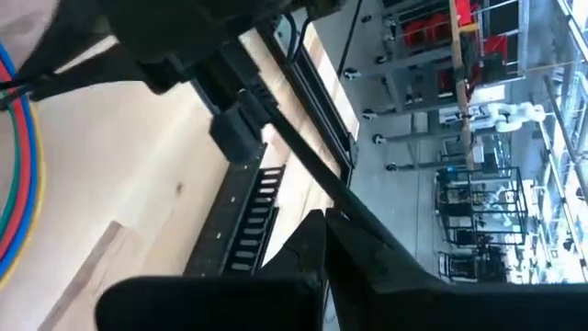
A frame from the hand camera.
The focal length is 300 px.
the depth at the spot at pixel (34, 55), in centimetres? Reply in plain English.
The estimated depth of the spot at pixel (34, 55) from the camera is 17.0 cm.
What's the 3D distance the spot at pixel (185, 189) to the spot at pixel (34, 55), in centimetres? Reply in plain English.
From the spot at pixel (185, 189) to the spot at pixel (34, 55) it is 18.3 cm.
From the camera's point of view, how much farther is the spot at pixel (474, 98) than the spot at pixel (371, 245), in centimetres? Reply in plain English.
The extra depth of the spot at pixel (474, 98) over the spot at pixel (371, 245) is 284.2 cm.
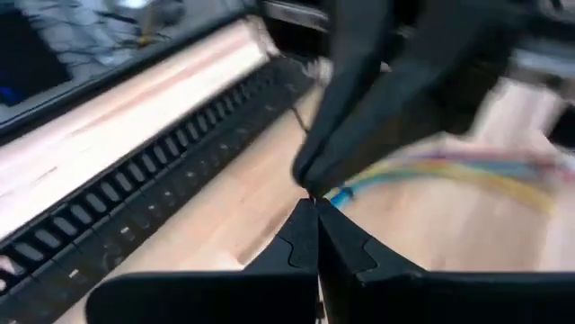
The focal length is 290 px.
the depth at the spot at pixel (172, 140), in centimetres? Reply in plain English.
The estimated depth of the spot at pixel (172, 140) from the camera is 30.3 cm.
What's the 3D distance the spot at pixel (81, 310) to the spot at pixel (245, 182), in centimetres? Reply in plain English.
From the spot at pixel (81, 310) to the spot at pixel (245, 182) it is 16.7 cm.
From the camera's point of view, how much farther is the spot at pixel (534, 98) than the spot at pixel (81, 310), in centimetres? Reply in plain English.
The extra depth of the spot at pixel (534, 98) over the spot at pixel (81, 310) is 10.7 cm.
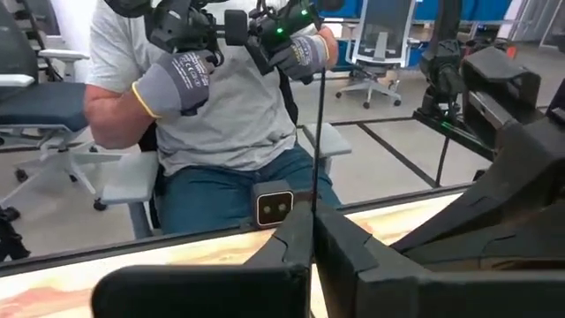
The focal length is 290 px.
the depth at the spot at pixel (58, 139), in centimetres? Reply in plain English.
The estimated depth of the spot at pixel (58, 139) from the camera is 122.7 cm.
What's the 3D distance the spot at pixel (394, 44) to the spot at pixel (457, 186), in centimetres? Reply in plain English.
From the spot at pixel (394, 44) to the spot at pixel (457, 186) it is 246.9 cm.
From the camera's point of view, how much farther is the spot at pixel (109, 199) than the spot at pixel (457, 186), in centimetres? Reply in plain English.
The extra depth of the spot at pixel (109, 199) over the spot at pixel (457, 186) is 11.0 cm.
